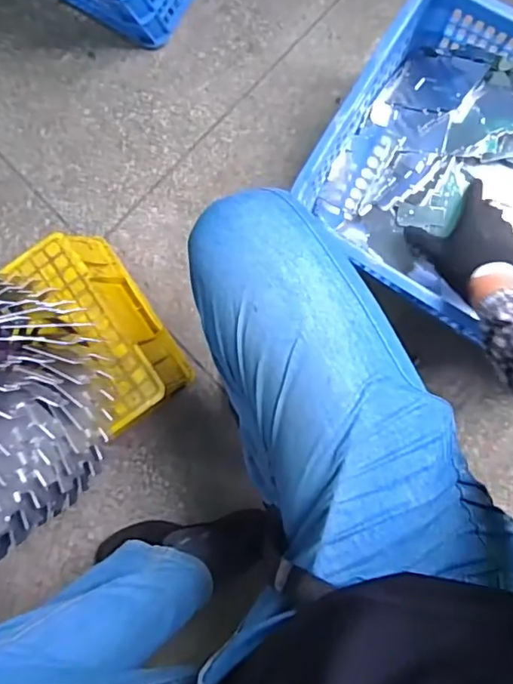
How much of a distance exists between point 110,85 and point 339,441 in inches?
27.46

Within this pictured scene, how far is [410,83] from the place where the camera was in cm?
70.1

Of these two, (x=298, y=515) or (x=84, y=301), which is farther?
(x=84, y=301)

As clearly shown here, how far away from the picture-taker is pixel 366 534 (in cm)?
46.0

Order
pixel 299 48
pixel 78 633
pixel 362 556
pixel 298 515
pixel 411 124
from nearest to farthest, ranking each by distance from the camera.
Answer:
pixel 362 556 → pixel 298 515 → pixel 78 633 → pixel 411 124 → pixel 299 48

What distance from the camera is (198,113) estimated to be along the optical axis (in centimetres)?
84.2

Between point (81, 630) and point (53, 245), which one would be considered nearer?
point (81, 630)

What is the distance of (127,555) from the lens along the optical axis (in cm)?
78.1

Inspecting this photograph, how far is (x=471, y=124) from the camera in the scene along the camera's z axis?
2.156 feet

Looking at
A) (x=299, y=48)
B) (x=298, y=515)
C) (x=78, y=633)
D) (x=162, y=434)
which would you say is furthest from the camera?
(x=162, y=434)

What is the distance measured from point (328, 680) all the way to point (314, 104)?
758 mm

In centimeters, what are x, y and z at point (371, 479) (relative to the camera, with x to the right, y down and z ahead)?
(9.7, 10.8, 46.2)

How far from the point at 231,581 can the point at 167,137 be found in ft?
2.19

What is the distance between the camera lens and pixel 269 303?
18.22 inches

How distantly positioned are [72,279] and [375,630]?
0.59 metres

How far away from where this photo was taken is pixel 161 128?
2.793 ft

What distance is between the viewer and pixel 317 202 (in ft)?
2.41

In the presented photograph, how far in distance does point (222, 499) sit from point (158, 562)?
185 millimetres

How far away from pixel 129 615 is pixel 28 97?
76.1 centimetres

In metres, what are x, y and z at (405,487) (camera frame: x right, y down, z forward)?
(0.125, 0.115, 0.461)

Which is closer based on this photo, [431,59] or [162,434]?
[431,59]

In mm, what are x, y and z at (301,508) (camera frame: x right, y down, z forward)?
(42, 142, 506)

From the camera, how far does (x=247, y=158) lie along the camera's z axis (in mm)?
841
